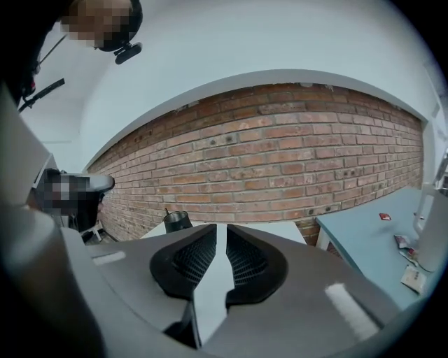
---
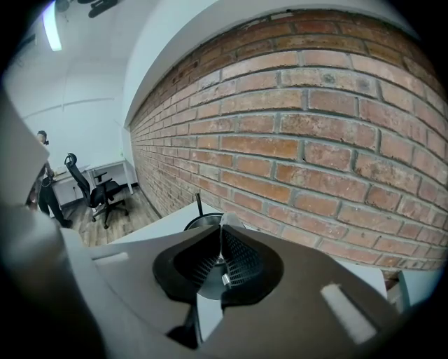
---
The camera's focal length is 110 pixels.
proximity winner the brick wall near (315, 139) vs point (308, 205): brick wall near (315, 139)
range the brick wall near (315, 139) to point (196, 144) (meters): 0.397
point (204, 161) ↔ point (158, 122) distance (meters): 0.535
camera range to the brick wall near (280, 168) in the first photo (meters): 0.451
